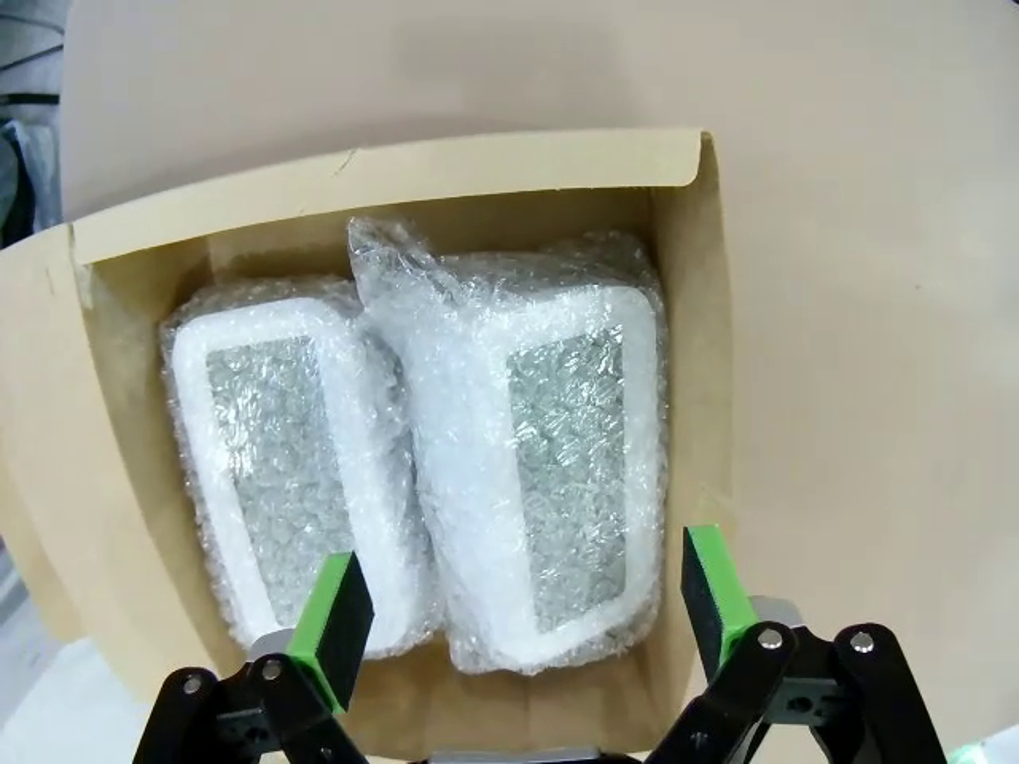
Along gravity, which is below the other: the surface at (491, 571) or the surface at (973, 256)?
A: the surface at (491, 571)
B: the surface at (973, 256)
B
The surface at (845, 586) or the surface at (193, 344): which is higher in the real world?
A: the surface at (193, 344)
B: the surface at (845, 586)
A
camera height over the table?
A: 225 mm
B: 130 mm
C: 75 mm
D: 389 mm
A
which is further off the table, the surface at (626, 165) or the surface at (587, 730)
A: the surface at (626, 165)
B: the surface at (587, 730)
A
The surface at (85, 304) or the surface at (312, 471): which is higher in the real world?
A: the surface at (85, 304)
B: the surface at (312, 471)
A
